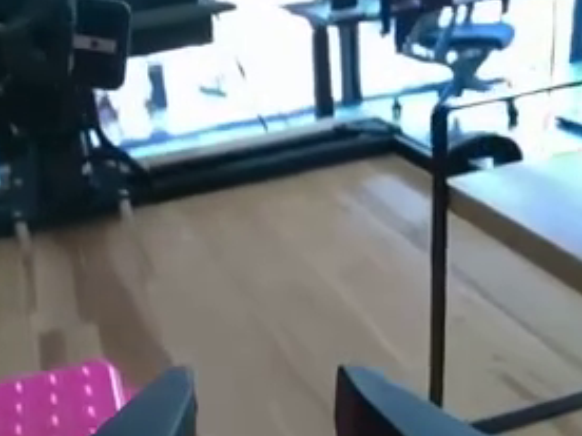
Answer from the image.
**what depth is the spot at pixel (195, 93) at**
Approx. 342.5 cm

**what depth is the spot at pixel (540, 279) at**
Approx. 52.0 cm

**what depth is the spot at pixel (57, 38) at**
Approx. 47.7 cm

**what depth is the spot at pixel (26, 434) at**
Approx. 29.3 cm

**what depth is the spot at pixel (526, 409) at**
Approx. 38.4 cm

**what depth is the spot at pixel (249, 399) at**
Approx. 40.8 cm

